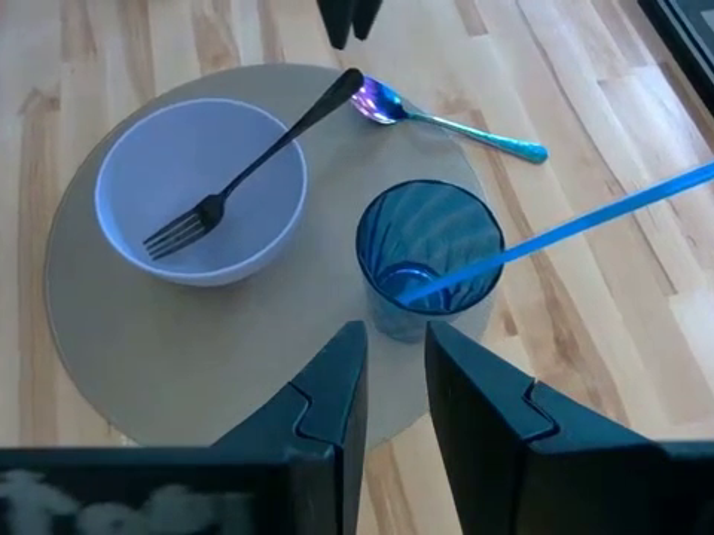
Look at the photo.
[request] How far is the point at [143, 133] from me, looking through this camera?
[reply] ~0.361 m
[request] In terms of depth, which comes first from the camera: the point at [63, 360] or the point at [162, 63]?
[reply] the point at [63, 360]
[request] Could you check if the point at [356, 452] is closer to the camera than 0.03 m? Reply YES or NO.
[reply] NO
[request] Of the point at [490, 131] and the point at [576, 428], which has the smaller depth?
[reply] the point at [576, 428]
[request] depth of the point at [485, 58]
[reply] ~0.497 m
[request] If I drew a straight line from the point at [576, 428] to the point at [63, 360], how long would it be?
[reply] ~0.396 m
